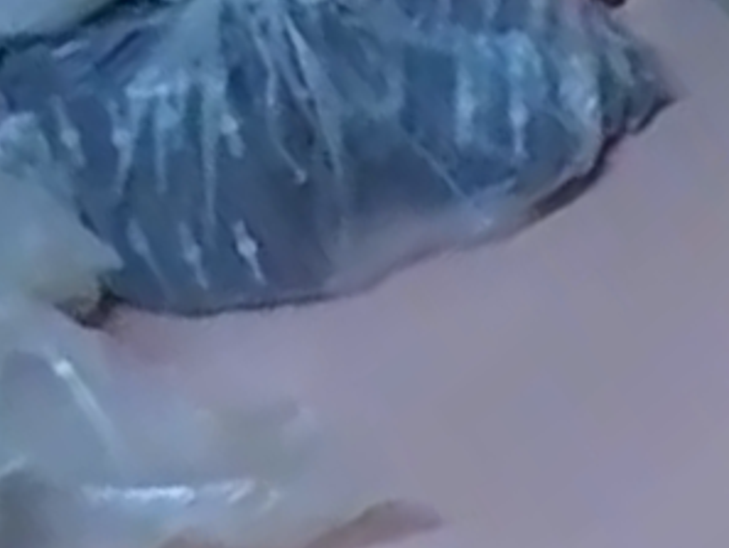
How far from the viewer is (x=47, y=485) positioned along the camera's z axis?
48.75 inches

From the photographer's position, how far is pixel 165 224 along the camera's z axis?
4.790ft

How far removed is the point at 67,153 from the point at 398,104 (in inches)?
10.38

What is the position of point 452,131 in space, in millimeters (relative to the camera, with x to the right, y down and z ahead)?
(71, -115, 1512)

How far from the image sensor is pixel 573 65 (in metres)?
1.547

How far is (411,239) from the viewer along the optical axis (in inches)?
59.14

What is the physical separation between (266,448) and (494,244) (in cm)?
32.0

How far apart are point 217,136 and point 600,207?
0.340 meters

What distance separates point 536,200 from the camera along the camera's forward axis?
1.537m

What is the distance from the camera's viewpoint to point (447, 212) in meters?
1.515

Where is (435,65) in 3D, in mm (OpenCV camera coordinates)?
(58, -169, 1517)

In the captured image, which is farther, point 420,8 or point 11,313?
point 420,8

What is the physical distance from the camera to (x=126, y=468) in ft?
4.071

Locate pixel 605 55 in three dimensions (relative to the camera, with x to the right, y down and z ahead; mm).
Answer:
(201, -182, 1562)

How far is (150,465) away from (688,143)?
61.7 cm

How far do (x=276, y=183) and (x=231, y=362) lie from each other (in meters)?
0.142

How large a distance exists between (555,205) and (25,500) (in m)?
0.527

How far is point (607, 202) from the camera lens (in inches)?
61.23

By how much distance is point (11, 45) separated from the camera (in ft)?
4.791
